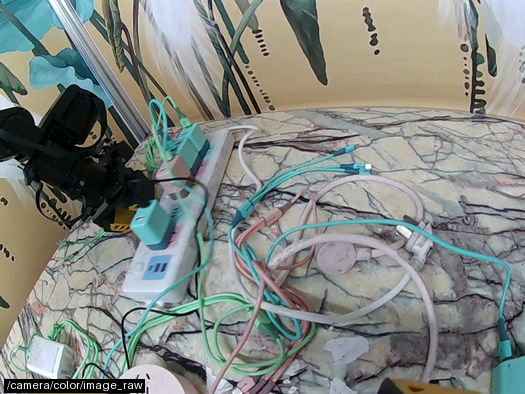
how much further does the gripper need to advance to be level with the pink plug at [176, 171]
0.335 m
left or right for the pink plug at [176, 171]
left
